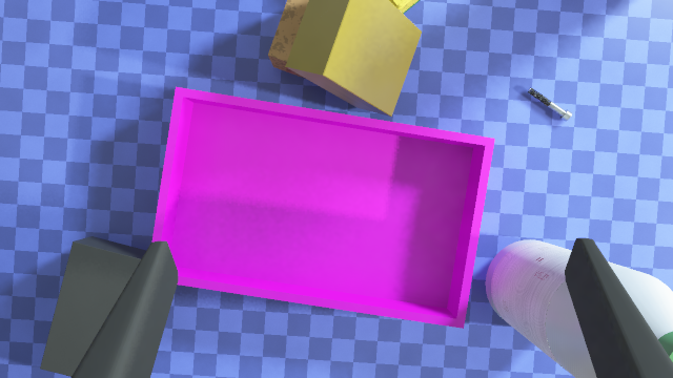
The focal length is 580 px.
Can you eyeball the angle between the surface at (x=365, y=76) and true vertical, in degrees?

36°

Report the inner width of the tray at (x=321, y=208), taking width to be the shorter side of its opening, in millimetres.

120 mm

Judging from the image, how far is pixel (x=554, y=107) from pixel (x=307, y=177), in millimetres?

189 mm

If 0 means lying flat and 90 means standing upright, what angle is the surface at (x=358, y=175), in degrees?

0°

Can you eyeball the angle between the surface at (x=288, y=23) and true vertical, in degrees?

90°

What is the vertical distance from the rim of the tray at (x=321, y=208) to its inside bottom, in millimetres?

32 mm

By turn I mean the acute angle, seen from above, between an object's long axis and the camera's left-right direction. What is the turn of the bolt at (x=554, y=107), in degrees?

34°

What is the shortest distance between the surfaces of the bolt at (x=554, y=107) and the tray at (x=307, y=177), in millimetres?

49 mm

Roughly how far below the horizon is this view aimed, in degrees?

88°

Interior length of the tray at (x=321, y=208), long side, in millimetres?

207 mm

